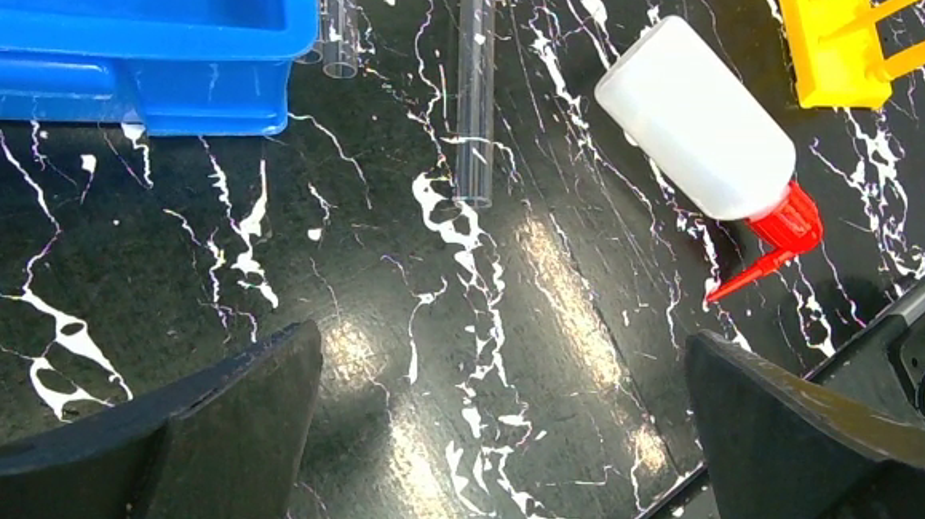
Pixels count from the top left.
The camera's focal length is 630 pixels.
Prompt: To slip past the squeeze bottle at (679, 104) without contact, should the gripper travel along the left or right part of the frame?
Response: left

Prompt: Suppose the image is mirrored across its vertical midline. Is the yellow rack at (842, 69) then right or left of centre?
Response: left

